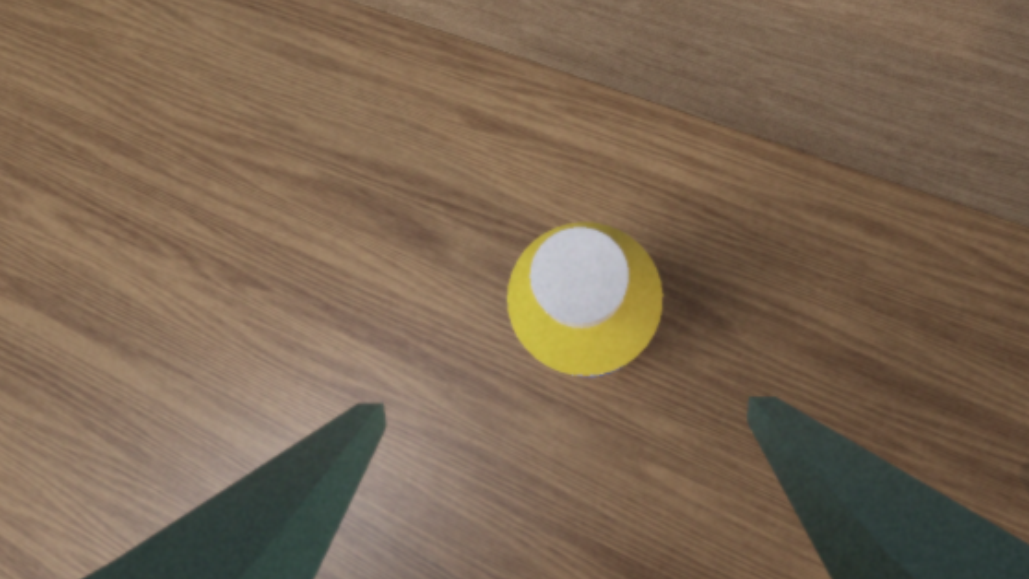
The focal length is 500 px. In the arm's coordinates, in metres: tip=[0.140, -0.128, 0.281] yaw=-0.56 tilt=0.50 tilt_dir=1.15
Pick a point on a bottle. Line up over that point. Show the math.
Bottle: pixel (585, 295)
Going straight down, the gripper lands at: (589, 391)
Gap right in the picture ≈ 0.003 m
Gap up in the picture ≈ 0.031 m
Picture right, in the arm's axes = (cos(yaw), sin(yaw)) = (cos(-0.56), sin(-0.56)) = (0.847, -0.531)
Picture up, in the arm's axes = (-sin(yaw), cos(yaw)) = (0.531, 0.847)
Move = gap right × picture right + gap up × picture up = 0.003 × (0.847, -0.531) + 0.031 × (0.531, 0.847) = (0.019, 0.025) m
Goal = tip + move = (0.140, -0.128) + (0.019, 0.025) = (0.159, -0.103) m
Distance to move = √(0.019² + 0.025²) = 0.031 m
Lined up before moving (within 0.02 m)? 0.031 ≥ 0.02, so no
